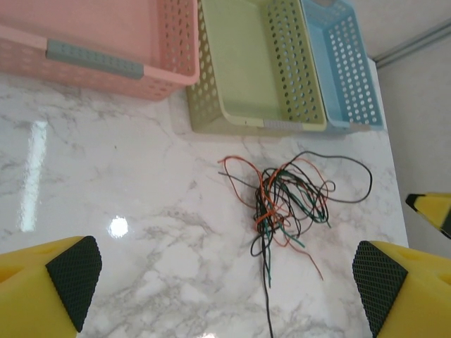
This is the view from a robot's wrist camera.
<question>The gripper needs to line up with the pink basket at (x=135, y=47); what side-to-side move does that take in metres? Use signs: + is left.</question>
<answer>0.122</answer>
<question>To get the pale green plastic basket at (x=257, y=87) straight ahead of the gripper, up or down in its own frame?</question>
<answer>down</answer>
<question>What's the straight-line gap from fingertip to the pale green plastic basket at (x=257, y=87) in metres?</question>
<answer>0.423</answer>
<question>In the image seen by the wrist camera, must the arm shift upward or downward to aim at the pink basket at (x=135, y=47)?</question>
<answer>up</answer>
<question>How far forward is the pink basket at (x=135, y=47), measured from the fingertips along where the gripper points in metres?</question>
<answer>0.314</answer>
